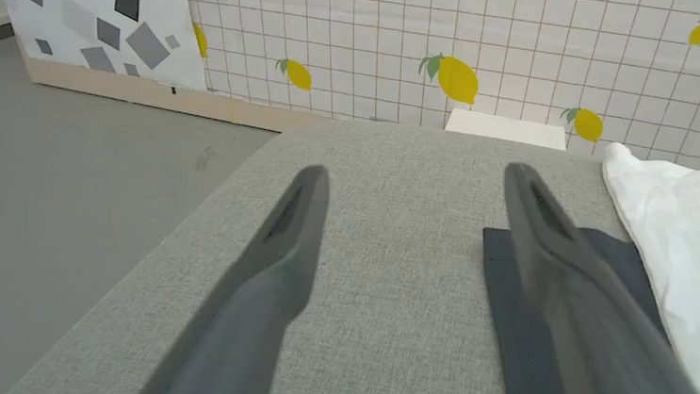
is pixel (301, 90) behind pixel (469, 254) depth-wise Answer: Yes
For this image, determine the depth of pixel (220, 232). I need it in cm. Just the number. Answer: 31.6
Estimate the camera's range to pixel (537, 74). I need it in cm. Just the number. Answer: 79.3
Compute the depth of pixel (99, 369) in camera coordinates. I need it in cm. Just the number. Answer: 23.6
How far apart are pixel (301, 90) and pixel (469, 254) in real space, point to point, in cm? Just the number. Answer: 78.7
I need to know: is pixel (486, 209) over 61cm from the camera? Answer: No
